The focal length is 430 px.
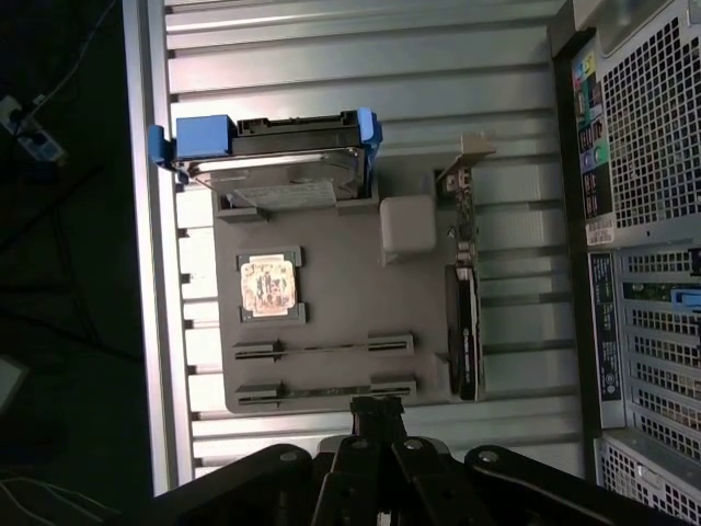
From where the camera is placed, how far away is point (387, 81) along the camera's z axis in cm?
37.2

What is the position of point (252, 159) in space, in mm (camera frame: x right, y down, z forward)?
(-49, -56, 220)

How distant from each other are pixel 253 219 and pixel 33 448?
1342 millimetres

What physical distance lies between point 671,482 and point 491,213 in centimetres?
22.3

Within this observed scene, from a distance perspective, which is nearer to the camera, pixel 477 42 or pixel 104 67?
pixel 477 42

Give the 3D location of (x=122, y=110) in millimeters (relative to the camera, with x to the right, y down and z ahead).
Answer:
(-653, -455, 1229)

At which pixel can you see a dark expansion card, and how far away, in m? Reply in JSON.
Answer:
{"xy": [467, 329], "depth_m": 0.286}

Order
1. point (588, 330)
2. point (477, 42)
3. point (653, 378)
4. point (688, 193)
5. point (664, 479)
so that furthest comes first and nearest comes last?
point (477, 42), point (588, 330), point (653, 378), point (664, 479), point (688, 193)

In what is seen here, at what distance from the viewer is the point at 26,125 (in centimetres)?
122.2

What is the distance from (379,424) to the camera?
127 mm

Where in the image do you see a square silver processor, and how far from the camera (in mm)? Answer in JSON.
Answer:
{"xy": [271, 285], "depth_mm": 349}

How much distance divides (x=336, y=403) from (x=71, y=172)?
123.2 cm

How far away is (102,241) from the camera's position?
1.212m

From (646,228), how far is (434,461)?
0.840 feet

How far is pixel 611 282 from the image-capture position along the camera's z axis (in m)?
0.343

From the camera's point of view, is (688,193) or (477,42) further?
(477,42)

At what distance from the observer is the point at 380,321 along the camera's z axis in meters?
0.359

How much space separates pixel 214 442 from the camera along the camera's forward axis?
372mm

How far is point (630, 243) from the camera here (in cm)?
29.1
